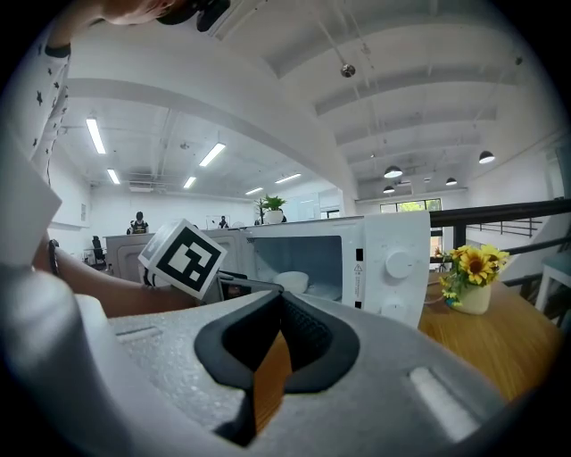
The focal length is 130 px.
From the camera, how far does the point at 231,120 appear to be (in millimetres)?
1149

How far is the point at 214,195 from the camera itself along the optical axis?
526.9cm

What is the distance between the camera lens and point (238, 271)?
386mm

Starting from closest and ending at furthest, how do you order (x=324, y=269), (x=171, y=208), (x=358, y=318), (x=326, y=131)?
(x=358, y=318) → (x=324, y=269) → (x=326, y=131) → (x=171, y=208)

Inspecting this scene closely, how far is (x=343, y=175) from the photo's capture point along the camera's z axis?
382.8 cm

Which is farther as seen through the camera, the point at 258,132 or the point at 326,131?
the point at 326,131

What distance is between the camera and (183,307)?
12.7 centimetres

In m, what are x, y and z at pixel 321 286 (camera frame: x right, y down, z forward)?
(0.119, 0.193, 0.408)

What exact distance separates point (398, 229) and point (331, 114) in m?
3.737

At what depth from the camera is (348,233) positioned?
232 millimetres

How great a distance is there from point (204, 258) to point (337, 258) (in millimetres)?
465

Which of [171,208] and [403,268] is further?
[171,208]

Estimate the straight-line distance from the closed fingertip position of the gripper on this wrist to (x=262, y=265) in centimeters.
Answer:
38.8

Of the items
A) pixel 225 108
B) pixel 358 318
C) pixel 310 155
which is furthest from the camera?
pixel 310 155

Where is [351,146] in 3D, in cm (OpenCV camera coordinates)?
(202.4, -245.8, 352.2)

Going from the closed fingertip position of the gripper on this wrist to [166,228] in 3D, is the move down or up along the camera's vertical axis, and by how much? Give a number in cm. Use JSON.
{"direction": "up", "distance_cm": 5.2}

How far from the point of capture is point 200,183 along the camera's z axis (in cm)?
478.7

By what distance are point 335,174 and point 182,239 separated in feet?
11.964

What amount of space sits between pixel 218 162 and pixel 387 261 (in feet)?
15.678

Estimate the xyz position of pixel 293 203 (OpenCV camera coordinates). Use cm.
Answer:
(36.1, -95.0, 521.3)

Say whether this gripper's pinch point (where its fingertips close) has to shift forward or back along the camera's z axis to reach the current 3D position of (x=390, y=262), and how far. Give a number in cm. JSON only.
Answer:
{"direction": "forward", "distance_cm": 4.8}

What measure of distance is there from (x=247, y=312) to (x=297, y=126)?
2604mm

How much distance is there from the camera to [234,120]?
1.169 m

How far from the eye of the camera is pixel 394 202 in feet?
14.730

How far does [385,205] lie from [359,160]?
2190mm

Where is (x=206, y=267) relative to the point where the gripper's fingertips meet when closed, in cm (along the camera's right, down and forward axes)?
(-7.7, -1.0, 2.4)

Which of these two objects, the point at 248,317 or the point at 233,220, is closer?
the point at 248,317
